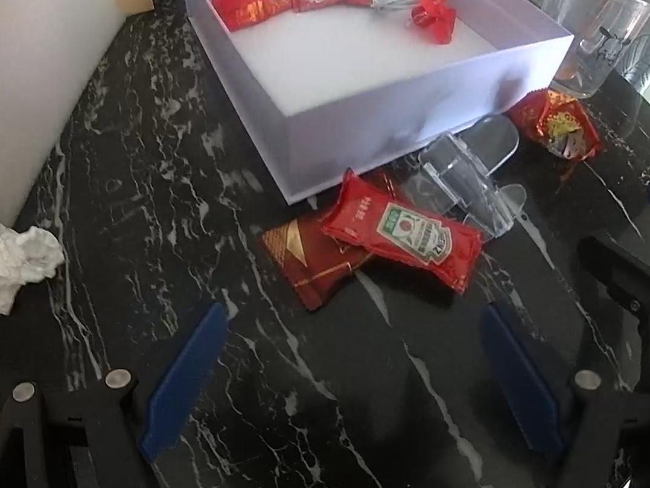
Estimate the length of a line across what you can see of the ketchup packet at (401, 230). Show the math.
Real size ≈ 6.9 cm
Edge pixels: (337, 201), (474, 264)
Apparent size = √((474 - 337)² + (264 - 201)²) = 151 px
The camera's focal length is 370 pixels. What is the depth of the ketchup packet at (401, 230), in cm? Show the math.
Distance from the camera = focal length × real size / apparent size = 370 × 6.9 / 151 = 16.9 cm
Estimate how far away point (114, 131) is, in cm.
20.3
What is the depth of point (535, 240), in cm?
18.8
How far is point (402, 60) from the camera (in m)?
0.259
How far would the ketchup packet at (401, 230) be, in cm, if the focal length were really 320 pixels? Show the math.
Distance from the camera = focal length × real size / apparent size = 320 × 6.9 / 151 = 14.6 cm
